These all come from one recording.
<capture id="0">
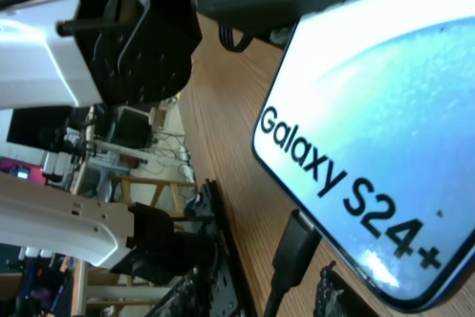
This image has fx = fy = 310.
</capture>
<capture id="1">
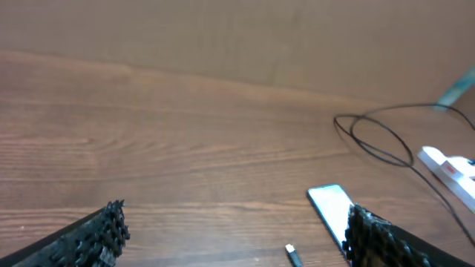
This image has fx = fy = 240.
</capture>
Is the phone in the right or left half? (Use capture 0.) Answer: right
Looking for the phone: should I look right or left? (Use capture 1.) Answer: right
